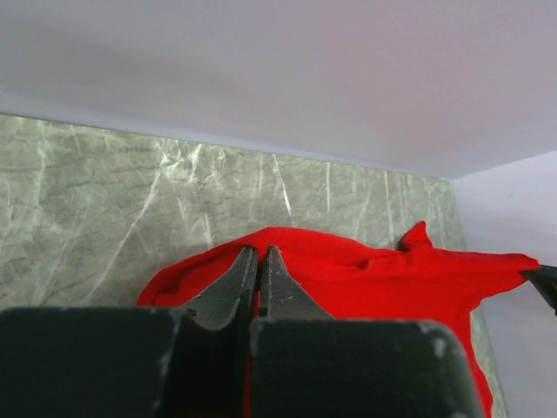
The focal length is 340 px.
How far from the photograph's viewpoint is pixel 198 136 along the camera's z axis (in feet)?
0.891

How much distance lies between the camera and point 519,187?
2.260 ft

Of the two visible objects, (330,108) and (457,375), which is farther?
(330,108)

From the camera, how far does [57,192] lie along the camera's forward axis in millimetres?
190

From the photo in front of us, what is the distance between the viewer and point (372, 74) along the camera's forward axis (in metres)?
0.240

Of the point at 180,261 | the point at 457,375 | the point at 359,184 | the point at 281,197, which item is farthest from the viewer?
the point at 359,184

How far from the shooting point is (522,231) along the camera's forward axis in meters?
0.687

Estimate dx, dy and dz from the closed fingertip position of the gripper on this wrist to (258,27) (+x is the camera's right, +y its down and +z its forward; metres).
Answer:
(-0.003, -0.110, 0.022)

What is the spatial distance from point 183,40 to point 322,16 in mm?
72

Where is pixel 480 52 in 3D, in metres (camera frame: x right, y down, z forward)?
(0.143, -0.112, 0.237)

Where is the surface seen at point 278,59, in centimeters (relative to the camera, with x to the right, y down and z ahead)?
(0.0, -9.0, 20.2)

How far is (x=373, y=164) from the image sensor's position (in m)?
0.478

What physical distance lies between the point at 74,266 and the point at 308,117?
20.6 cm

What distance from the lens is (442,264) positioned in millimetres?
474

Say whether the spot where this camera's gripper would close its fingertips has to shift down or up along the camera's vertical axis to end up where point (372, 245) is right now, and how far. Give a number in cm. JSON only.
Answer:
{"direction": "down", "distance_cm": 2.5}

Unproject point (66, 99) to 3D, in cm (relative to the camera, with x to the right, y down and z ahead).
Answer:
(-12.2, -6.4, 19.5)

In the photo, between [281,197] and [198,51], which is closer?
[198,51]

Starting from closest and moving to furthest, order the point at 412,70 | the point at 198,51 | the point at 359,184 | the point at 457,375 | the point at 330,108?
the point at 457,375
the point at 198,51
the point at 412,70
the point at 330,108
the point at 359,184

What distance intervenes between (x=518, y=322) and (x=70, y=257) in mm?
801

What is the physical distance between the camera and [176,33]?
16.4 centimetres

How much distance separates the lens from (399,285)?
430 millimetres

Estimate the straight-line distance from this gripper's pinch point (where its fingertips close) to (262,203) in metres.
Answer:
0.159

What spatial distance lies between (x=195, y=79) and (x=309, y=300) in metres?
0.167

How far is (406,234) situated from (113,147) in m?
0.426

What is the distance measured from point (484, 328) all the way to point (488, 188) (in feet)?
0.960

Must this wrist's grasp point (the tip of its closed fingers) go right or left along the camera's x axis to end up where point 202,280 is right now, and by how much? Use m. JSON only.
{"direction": "left", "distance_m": 0.041}
